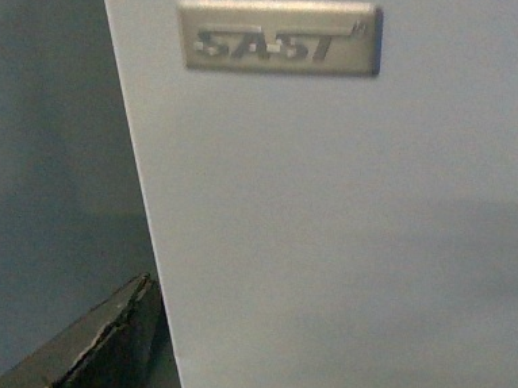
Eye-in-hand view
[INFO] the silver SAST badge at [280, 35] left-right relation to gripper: left
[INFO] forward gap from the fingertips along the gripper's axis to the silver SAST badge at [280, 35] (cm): 10.8
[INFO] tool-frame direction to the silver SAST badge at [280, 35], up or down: up
